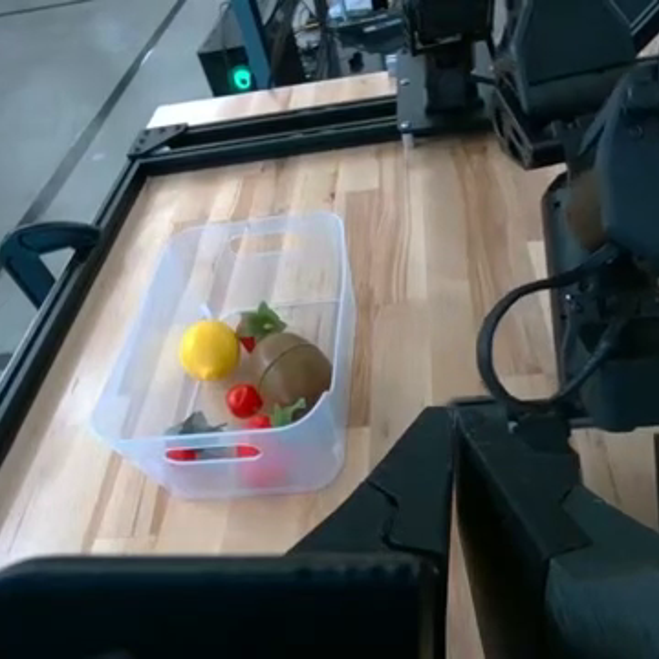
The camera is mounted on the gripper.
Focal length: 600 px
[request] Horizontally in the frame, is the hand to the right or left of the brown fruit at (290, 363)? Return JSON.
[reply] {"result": "right"}
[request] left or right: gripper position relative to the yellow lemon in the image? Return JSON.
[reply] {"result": "right"}
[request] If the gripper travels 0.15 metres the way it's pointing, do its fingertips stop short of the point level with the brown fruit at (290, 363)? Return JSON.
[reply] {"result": true}
